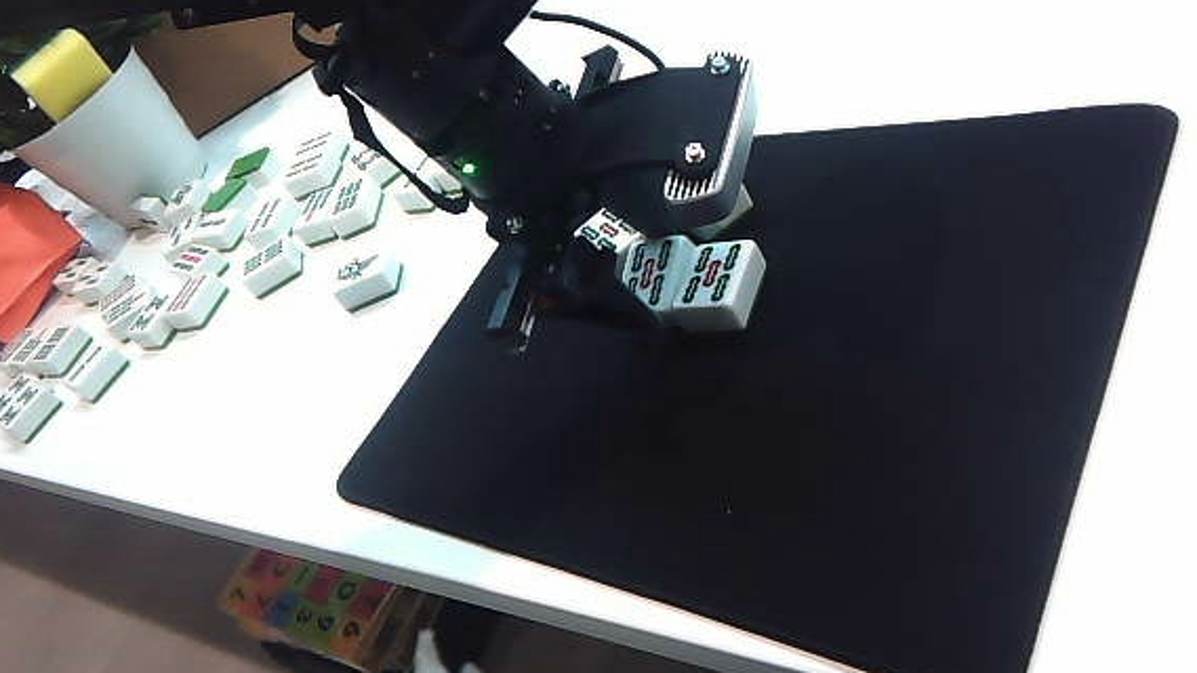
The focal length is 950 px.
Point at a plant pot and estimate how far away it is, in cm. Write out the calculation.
Position in the image: (125, 148)
Edge pixels: (72, 192), (171, 108)
Apparent size = sqrt((171 - 72)^2 + (192 - 108)^2) = 130 px
Real size: about 13.2 cm
Distance = focal length * real size / apparent size = 950 * 13.2 / 130 = 96.5 cm
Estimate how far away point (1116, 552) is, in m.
0.316
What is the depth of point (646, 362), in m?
0.485
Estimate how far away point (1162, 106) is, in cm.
42.7
